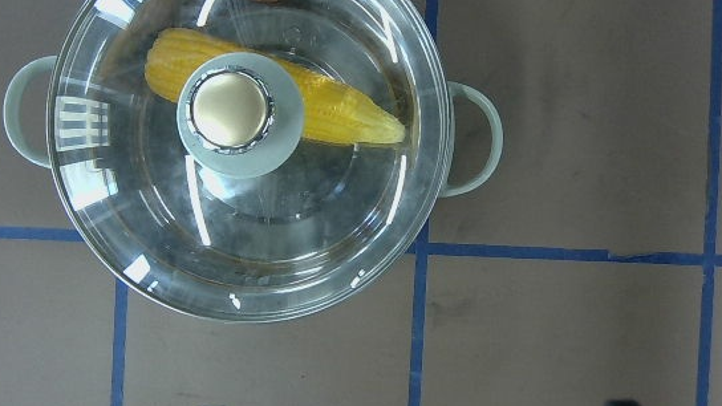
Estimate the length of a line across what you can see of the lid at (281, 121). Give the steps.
Physical size ≈ 24.4 cm
Edges: (49, 121), (450, 121)
Apparent size = 450 − 49 = 401 px
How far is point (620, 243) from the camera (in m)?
0.50
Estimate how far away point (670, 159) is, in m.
0.50
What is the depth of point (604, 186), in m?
0.50
